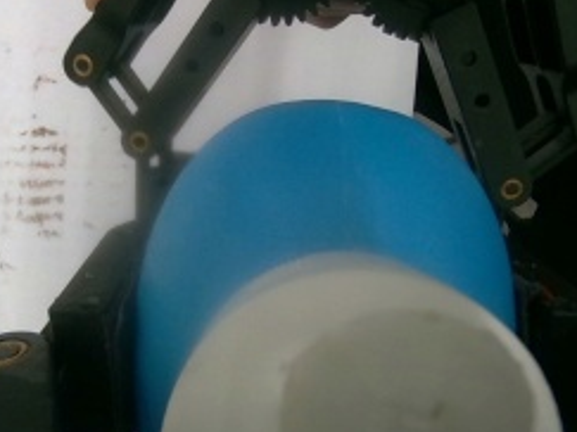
Q: is there a white cap here
Return a boolean.
A: True
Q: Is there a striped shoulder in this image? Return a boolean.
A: False
